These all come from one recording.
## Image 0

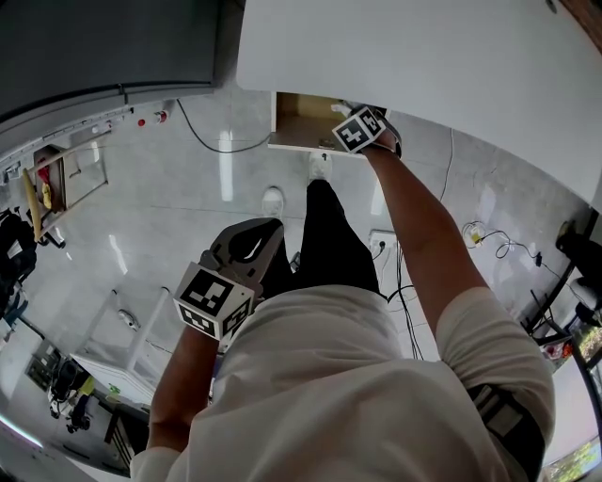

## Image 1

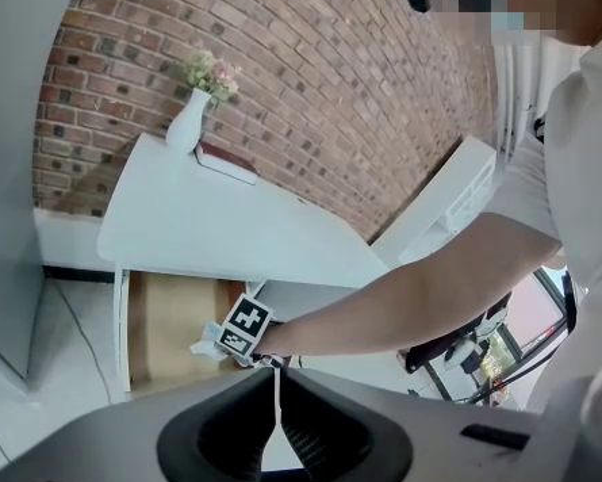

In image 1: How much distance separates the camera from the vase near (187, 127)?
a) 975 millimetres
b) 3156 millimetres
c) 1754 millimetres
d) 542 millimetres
d

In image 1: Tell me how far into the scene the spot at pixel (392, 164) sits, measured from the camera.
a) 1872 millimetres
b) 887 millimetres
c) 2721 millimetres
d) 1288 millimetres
d

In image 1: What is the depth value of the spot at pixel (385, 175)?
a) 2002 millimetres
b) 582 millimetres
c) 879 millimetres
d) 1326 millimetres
d

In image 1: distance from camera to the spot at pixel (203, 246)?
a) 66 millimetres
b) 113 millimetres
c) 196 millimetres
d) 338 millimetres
d

